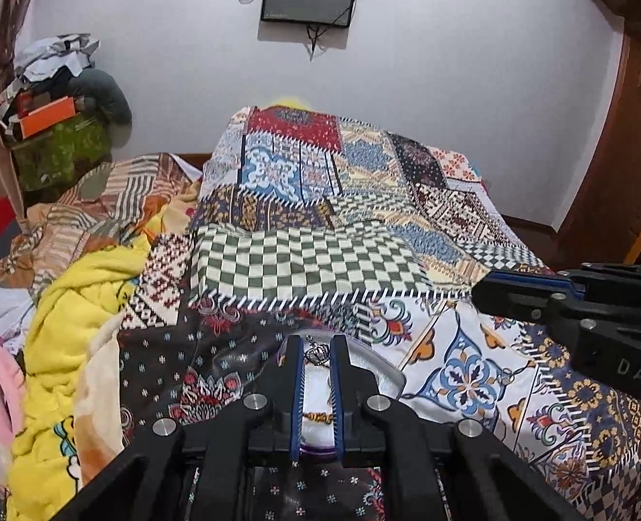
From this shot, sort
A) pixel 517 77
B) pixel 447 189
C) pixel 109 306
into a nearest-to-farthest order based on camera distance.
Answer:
1. pixel 109 306
2. pixel 447 189
3. pixel 517 77

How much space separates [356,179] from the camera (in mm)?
639

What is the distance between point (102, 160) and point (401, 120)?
1.62 metres

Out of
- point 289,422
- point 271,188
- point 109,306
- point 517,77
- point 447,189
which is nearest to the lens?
point 289,422

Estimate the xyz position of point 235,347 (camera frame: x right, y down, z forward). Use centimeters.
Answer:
(-7.1, 7.3, 23.7)

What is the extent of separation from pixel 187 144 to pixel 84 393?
1.49 metres

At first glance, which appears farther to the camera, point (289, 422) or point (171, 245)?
point (171, 245)

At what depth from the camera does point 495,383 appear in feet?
0.81

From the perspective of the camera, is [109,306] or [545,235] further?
[545,235]

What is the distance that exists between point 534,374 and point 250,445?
316 millimetres

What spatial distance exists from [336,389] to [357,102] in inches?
59.61

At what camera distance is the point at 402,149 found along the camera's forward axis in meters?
0.75

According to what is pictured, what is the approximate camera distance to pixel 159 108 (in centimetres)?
123.4

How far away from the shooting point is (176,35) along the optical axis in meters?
0.99

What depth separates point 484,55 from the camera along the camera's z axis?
1.12m

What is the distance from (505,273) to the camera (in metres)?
0.14

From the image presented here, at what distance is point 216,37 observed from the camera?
104.5 centimetres

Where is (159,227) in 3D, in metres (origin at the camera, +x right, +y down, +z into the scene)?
(-0.301, -0.064, 0.495)

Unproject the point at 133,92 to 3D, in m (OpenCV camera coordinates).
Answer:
(-0.971, -0.886, 1.137)

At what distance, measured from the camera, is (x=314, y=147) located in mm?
671

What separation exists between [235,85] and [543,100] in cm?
179.9

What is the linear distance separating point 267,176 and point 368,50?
109.2 centimetres

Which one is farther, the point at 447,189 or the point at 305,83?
the point at 305,83
